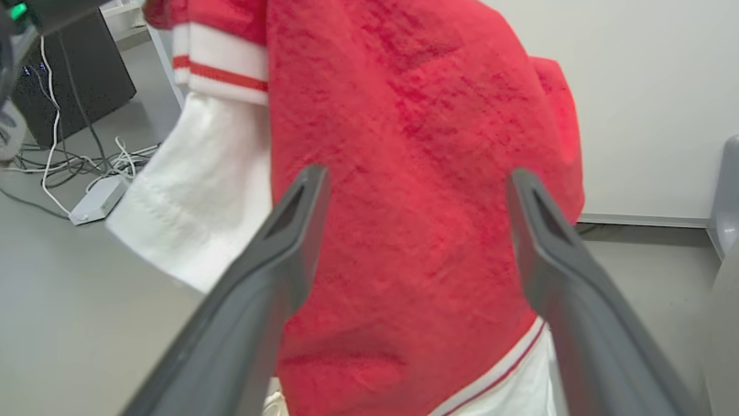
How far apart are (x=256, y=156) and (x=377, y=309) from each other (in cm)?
6.7

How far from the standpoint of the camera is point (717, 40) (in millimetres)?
530

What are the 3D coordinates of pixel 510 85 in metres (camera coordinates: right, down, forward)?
(0.050, -0.043, 0.152)

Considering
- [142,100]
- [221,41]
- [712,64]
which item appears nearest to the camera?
[221,41]

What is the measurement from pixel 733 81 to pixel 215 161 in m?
0.712

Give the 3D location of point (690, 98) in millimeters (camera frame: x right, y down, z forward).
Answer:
(467, -157, 588)

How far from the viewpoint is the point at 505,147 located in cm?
15.8

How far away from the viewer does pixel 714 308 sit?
1.458 feet

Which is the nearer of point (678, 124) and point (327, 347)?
point (327, 347)

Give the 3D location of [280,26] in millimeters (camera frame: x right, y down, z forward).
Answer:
(-26, -52, 127)

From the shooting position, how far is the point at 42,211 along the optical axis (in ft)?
4.405

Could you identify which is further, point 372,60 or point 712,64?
point 712,64

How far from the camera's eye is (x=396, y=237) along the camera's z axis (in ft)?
0.520

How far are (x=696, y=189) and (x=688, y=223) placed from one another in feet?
0.233

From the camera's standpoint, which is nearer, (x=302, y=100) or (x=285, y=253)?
(x=285, y=253)

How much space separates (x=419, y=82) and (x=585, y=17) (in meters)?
0.559

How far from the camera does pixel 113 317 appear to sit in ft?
3.038

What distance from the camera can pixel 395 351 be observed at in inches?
6.85

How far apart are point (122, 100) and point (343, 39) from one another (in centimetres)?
223.6

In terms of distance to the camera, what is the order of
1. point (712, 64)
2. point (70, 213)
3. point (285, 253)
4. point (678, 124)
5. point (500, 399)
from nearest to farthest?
point (285, 253) < point (500, 399) < point (712, 64) < point (678, 124) < point (70, 213)

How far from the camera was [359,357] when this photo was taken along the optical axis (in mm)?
175

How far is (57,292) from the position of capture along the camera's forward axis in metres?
1.026

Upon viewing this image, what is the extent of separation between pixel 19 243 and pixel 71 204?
0.513 feet
